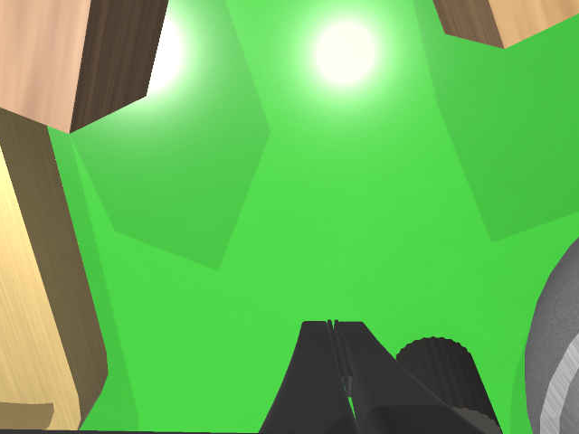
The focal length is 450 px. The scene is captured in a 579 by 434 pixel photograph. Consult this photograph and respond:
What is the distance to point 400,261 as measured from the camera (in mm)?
115

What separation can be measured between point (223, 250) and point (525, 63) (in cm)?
7.9

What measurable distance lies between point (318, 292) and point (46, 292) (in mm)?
68

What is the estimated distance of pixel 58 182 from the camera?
4.40 inches

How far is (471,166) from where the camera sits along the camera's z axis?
10.3 cm

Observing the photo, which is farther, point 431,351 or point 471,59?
point 431,351

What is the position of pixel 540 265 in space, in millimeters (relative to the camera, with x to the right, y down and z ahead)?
(59, 11, 112)

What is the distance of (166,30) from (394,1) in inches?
1.86

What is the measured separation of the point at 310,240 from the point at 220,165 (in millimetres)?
29

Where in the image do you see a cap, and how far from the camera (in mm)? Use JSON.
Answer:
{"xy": [450, 378], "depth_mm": 110}

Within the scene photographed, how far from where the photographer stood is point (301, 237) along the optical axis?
0.375ft

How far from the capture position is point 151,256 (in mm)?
120

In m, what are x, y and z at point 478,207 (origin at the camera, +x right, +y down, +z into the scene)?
(0.043, -0.002, 0.107)

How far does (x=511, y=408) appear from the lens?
0.431 feet

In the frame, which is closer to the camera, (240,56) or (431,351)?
(240,56)

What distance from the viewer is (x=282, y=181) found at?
10.8 centimetres

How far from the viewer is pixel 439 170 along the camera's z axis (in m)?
0.104
